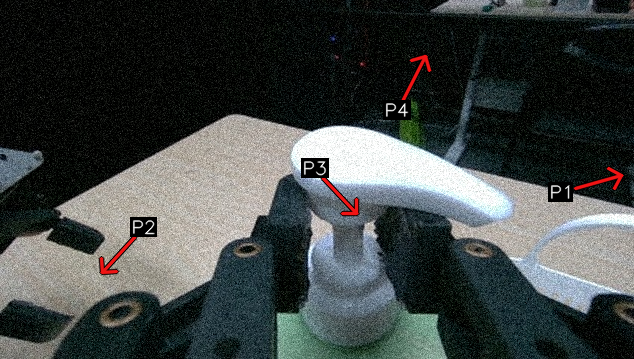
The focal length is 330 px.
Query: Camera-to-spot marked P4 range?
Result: About 199.7 cm.
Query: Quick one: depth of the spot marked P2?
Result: About 38.2 cm.
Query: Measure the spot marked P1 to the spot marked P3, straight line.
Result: About 196.0 cm.
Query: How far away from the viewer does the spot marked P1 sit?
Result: About 147.9 cm.
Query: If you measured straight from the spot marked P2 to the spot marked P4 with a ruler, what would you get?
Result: About 205.4 cm.
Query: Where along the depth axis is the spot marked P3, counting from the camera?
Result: About 9.2 cm.
